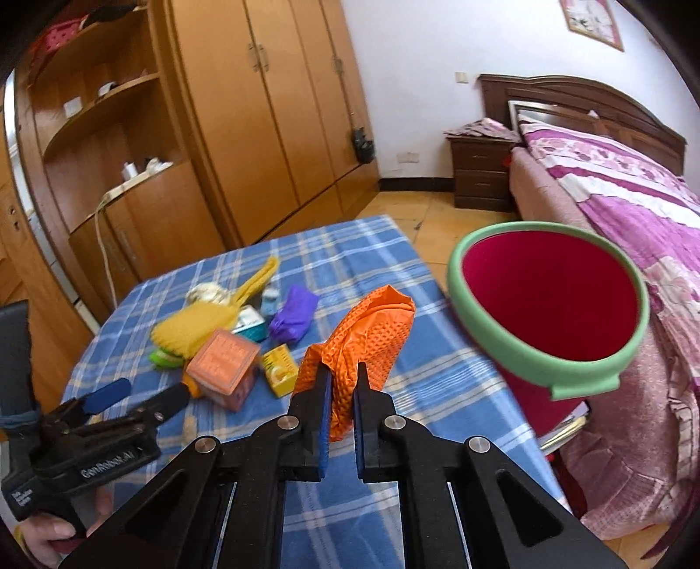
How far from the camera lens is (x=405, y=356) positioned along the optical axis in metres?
0.22

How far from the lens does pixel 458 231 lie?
146.1 centimetres

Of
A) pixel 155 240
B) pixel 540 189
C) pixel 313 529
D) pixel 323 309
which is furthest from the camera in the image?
pixel 540 189

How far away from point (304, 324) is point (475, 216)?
5.527 feet

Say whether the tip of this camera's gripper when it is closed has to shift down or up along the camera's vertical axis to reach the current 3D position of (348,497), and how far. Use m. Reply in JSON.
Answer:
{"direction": "down", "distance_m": 0.092}

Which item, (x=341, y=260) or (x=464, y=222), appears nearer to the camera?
(x=341, y=260)

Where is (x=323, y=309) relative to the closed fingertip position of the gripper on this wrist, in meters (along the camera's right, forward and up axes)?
(-0.023, 0.164, 0.026)

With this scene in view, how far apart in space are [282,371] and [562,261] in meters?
0.38

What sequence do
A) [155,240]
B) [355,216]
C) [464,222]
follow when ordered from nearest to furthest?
1. [155,240]
2. [464,222]
3. [355,216]

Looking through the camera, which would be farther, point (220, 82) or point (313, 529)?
point (220, 82)

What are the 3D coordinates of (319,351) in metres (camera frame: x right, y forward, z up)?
(-0.011, 0.116, -0.022)

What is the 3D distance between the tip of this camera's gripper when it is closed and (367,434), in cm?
5.8

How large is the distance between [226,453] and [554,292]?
1.408 ft

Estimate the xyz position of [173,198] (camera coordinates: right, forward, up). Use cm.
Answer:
(-56.3, 71.6, 33.5)

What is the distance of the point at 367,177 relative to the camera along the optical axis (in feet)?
6.24

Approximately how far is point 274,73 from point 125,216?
2.848 feet

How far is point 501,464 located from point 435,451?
0.02 m

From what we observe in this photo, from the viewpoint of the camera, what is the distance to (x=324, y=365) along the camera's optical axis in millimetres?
110

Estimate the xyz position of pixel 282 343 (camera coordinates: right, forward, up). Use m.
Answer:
(-0.062, 0.266, -0.044)

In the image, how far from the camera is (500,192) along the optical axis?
1482mm

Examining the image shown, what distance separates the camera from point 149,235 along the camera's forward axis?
0.69 m

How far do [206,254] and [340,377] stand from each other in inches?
37.10

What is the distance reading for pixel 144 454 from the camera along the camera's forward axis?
97 millimetres

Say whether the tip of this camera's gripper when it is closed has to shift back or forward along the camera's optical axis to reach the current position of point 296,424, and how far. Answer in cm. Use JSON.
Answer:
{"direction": "back", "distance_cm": 5.6}

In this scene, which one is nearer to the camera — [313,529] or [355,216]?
[313,529]

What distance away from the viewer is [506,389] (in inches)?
6.90

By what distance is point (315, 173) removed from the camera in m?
1.29
